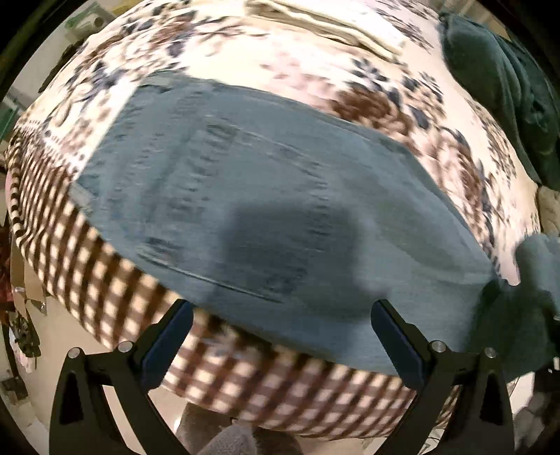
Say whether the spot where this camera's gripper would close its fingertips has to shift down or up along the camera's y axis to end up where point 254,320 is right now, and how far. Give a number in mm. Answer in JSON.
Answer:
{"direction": "down", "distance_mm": 31}

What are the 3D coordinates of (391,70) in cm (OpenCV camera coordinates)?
(18.1, -27.3, 23.6)

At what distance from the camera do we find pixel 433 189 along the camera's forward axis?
0.649ft

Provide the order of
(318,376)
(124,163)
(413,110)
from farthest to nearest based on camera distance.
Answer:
(413,110) → (318,376) → (124,163)

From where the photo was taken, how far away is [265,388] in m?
0.164

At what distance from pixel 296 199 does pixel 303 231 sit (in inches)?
1.07

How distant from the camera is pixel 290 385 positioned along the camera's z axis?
16.7 centimetres

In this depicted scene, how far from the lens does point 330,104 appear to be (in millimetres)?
206

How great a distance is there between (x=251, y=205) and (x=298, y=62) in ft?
0.695

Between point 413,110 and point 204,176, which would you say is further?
point 413,110

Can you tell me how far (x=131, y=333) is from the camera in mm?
154

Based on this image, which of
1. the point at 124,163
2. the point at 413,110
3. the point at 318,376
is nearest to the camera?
the point at 124,163

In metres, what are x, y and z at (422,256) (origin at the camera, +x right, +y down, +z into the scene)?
(0.146, 0.020, 0.187)

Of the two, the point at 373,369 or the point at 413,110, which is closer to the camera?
the point at 373,369

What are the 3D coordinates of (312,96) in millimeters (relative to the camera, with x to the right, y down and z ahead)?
(35, -160, 204)

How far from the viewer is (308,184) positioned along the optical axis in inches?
6.89

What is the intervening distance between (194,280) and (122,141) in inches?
5.46

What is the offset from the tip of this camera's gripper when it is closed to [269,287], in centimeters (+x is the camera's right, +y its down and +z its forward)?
(-0.9, 0.5, 3.1)

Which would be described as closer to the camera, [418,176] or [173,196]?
[173,196]

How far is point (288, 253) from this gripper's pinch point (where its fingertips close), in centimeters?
4.3

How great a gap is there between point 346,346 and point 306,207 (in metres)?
0.131

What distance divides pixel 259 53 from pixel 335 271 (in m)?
0.282

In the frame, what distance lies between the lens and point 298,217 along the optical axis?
0.172 m

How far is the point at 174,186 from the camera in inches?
5.72

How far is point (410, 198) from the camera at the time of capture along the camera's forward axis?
0.620ft

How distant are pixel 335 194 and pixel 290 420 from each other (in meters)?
0.231

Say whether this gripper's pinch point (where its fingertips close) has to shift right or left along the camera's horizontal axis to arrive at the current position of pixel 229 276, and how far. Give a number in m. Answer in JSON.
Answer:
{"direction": "left", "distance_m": 0.038}
